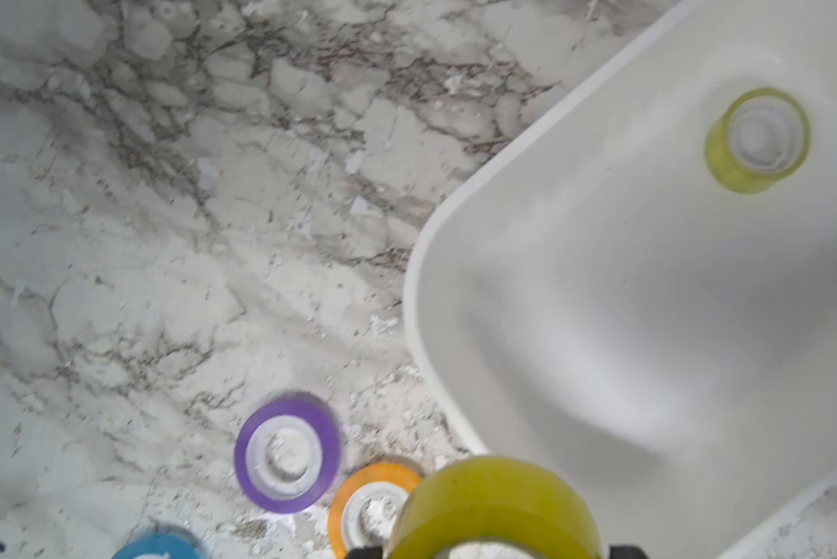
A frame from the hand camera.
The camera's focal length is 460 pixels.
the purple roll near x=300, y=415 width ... 55 millimeters
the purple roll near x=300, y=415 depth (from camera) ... 233 millimeters
